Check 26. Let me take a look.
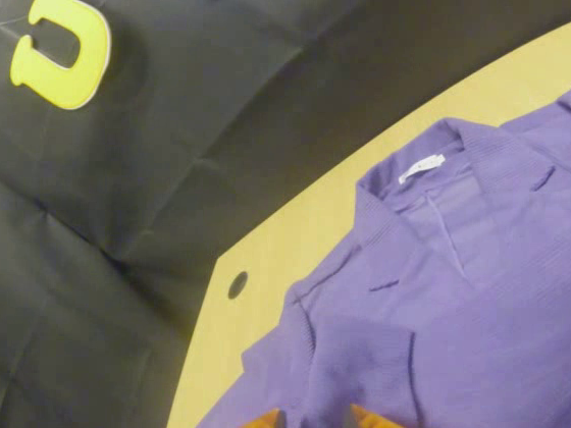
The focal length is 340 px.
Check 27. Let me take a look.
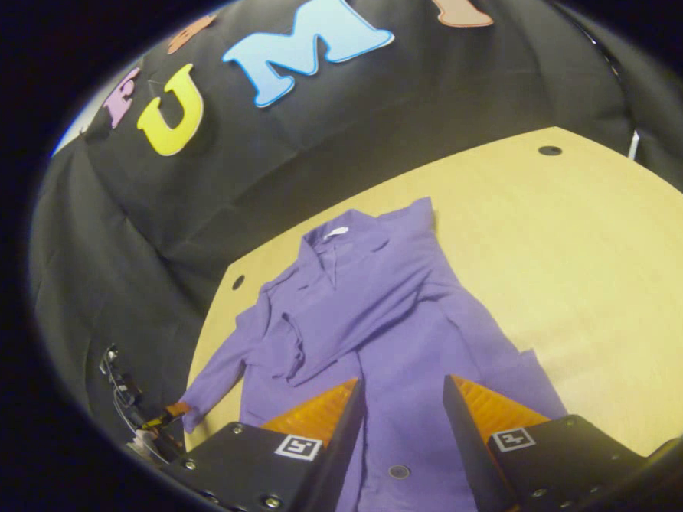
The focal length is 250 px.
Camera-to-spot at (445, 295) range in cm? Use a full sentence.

The camera's distance to the spot at (445, 295) comes out to 24.3 cm.

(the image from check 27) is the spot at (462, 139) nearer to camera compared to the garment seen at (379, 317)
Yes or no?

No.

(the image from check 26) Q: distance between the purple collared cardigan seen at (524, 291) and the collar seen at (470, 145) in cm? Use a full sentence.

A straight line from the purple collared cardigan seen at (524, 291) to the collar seen at (470, 145) would be 17.4 cm long.

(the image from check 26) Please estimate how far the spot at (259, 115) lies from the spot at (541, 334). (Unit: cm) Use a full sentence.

The segment joining the spot at (259, 115) and the spot at (541, 334) has a length of 47.2 cm.

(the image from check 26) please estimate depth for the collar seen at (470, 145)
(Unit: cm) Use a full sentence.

The camera's distance to the collar seen at (470, 145) comes out to 26.0 cm.

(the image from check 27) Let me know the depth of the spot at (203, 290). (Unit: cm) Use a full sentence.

The distance between the lens and the spot at (203, 290) is 102.2 cm.

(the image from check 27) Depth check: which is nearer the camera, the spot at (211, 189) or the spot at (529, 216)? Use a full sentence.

Of the spot at (211, 189) and the spot at (529, 216), the lower depth value goes to the spot at (529, 216).

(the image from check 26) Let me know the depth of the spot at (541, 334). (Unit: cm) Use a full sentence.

The spot at (541, 334) has a depth from the camera of 11.2 cm.

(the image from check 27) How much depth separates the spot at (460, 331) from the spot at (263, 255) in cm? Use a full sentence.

The range offset of the spot at (263, 255) beyond the spot at (460, 331) is 47.6 cm.

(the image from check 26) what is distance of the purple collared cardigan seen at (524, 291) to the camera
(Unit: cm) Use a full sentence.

The camera is separated from the purple collared cardigan seen at (524, 291) by 14.1 cm.

